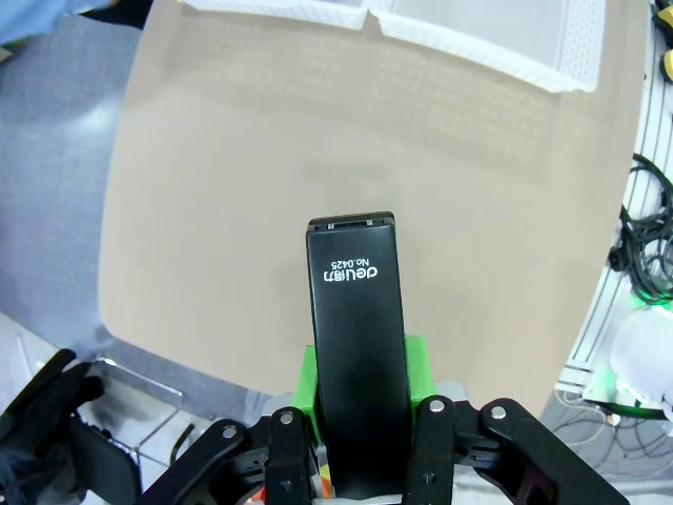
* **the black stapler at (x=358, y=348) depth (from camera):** 11 cm.
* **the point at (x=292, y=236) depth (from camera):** 40 cm.
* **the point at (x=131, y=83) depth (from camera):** 38 cm.
